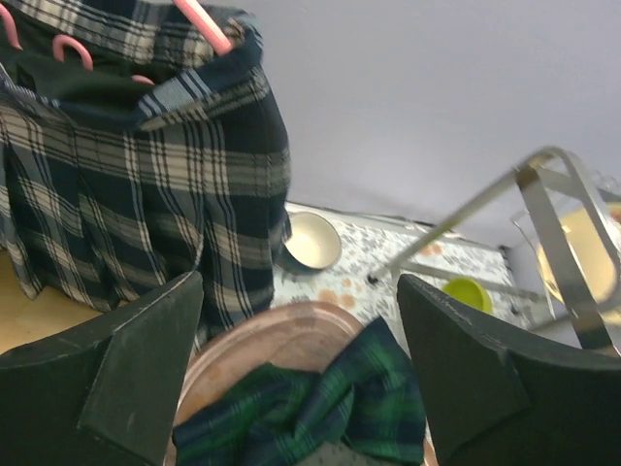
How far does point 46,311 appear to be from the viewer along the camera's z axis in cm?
50.2

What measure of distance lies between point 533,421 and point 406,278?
0.08 m

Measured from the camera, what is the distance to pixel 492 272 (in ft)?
3.02

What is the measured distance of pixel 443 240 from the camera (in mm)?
913

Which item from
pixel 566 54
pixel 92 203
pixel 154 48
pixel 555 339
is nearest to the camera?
pixel 154 48

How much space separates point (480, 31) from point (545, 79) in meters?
0.15

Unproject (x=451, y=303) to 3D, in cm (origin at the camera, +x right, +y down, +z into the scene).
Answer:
(4.3, 1.9, 10.9)

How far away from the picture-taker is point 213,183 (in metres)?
0.29

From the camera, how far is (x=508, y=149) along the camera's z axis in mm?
705

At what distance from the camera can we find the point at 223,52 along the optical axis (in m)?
0.21

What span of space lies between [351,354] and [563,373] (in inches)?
18.23

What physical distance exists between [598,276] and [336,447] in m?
0.34

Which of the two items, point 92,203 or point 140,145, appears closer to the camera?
point 140,145

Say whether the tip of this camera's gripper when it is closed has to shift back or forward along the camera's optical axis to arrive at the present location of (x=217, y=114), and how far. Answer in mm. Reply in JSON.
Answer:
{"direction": "forward", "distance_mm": 83}

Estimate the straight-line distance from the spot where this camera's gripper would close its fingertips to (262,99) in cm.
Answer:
13.2

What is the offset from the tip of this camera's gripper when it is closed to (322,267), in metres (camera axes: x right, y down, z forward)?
(0.035, 0.035, 0.500)

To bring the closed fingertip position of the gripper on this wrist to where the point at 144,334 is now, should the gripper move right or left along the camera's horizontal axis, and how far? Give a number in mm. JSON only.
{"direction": "left", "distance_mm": 40}

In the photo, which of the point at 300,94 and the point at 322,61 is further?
the point at 300,94

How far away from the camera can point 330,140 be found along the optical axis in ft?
2.23

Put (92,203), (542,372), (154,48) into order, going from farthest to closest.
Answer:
(92,203) → (154,48) → (542,372)

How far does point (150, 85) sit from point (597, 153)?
2.676 feet

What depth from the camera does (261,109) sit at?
9.27 inches

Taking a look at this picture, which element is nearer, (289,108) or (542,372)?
(542,372)

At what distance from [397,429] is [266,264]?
322 mm

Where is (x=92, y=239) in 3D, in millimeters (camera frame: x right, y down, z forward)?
(-218, 3, 391)

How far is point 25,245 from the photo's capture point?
1.318 feet

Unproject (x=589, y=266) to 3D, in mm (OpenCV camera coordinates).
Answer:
(327, 34, 429)
